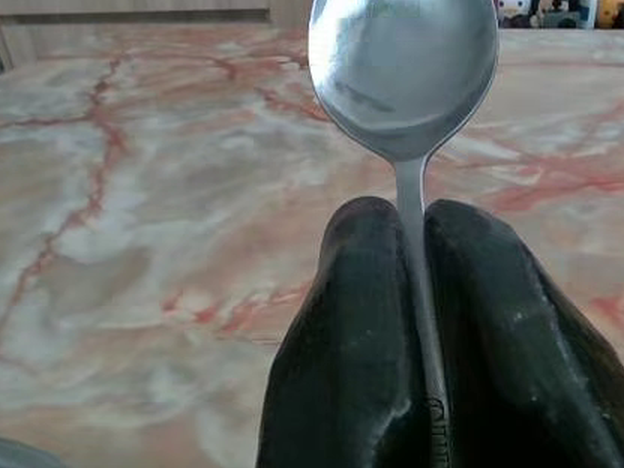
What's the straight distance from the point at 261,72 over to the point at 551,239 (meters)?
Approx. 0.414m

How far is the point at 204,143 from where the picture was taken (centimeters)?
Approx. 50.7cm

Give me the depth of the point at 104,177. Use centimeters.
Approx. 46.8cm

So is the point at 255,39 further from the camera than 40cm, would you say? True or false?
True

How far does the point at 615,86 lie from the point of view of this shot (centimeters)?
Approx. 54.4cm

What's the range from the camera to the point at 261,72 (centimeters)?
Approx. 66.4cm

